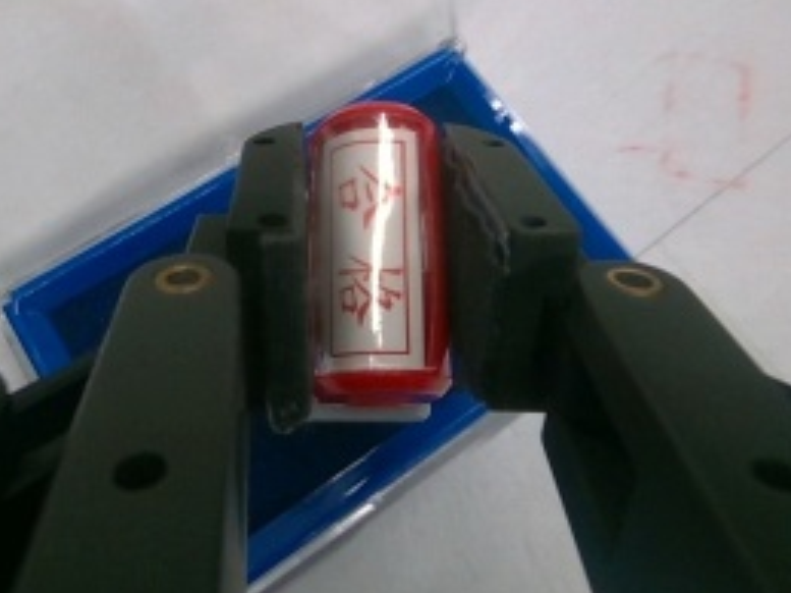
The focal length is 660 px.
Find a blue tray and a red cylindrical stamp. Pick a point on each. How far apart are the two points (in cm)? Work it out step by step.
Blue tray: pixel (325, 466), depth ≈ 14.4 cm
Red cylindrical stamp: pixel (374, 145), depth ≈ 10.6 cm
Difference in the image plane ≈ 6.5 cm
Depth difference = 14.4 - 10.6 = 3.8 cm
Straight-line distance = sqrt(difference in the image plane^2 + depth difference^2) = sqrt(6.5^2 + 3.8^2) = 7.5 cm
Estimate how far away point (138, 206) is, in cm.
18.0
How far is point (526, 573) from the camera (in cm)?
15.2
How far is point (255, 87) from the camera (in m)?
0.194
